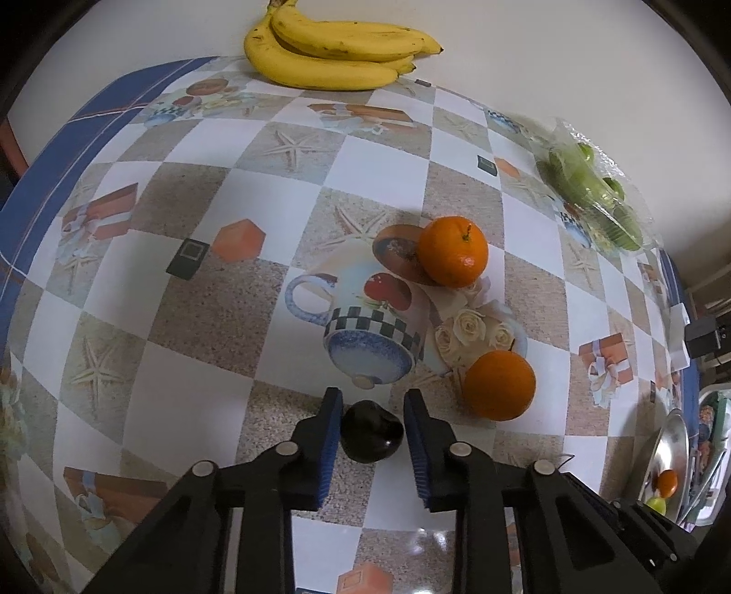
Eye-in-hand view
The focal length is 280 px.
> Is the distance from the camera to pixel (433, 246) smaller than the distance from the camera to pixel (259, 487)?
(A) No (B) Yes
A
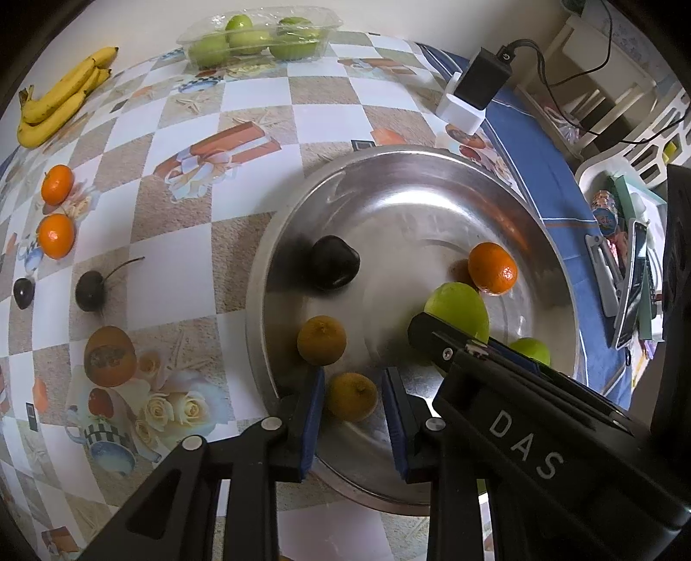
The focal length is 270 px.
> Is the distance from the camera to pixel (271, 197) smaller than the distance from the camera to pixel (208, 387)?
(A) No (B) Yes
A
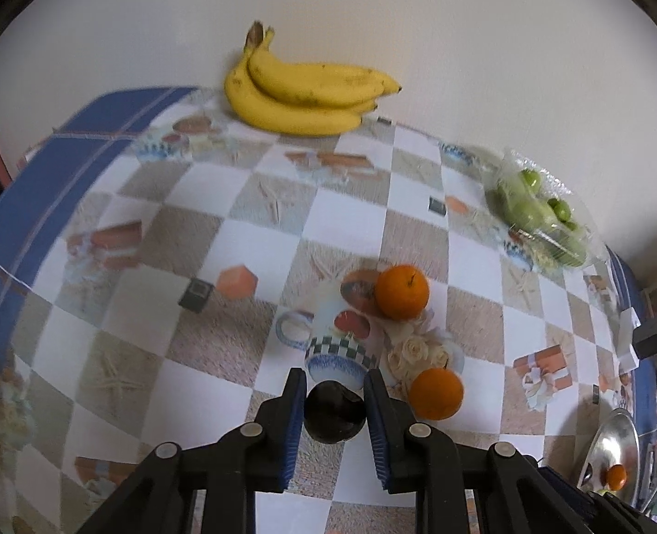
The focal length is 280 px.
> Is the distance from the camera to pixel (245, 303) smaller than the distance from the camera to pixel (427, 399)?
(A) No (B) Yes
A
